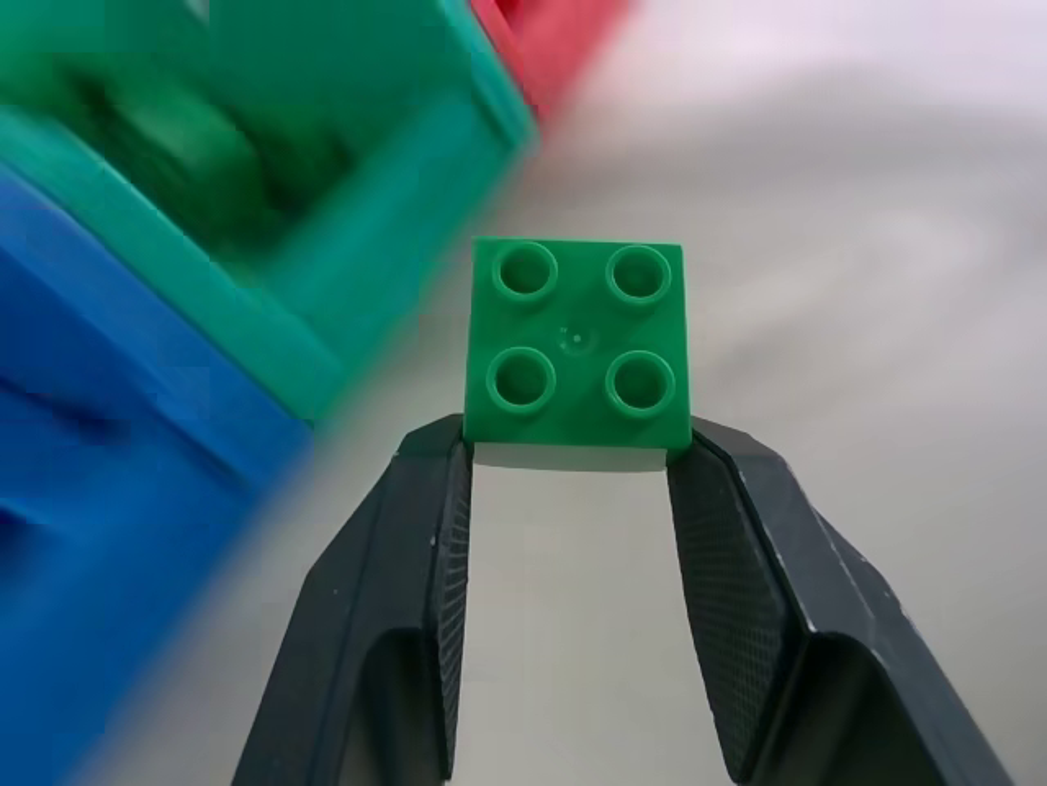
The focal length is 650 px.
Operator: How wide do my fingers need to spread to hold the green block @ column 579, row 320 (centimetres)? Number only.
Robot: 3.1
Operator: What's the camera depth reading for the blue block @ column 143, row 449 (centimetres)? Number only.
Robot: 12.4
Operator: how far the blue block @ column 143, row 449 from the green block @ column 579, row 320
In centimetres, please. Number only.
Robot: 9.0
